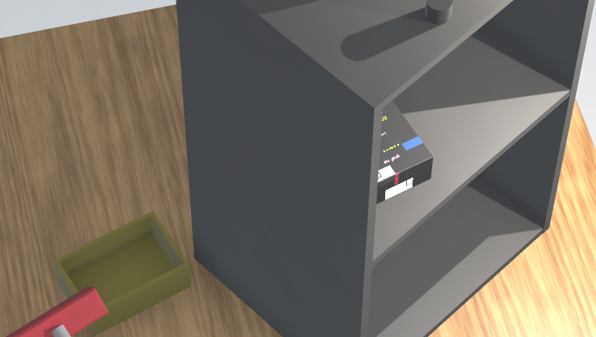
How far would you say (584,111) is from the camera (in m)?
3.347

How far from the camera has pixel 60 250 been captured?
2.172 meters

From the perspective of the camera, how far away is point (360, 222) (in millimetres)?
1803

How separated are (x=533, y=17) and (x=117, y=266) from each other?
20.62 inches

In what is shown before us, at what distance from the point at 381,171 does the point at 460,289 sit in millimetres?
304

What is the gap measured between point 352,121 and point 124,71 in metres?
0.656

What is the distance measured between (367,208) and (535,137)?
354mm

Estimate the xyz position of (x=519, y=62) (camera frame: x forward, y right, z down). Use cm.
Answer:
(198.9, 21.4, -10.3)

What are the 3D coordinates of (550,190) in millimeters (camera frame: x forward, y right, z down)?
(2118, 259, 23)

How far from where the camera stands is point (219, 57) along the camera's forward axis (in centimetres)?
181.1

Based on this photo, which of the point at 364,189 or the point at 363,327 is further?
the point at 363,327

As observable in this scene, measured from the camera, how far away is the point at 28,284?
214.9 centimetres

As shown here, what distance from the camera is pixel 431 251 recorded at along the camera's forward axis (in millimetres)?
2162

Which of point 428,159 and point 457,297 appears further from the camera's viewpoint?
point 457,297

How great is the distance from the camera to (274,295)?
2.062m

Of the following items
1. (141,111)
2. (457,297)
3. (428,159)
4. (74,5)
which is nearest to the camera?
(428,159)

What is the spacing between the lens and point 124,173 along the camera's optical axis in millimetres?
2227

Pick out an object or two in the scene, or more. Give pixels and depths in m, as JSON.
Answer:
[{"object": "cap", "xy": [438, 10], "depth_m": 1.684}]
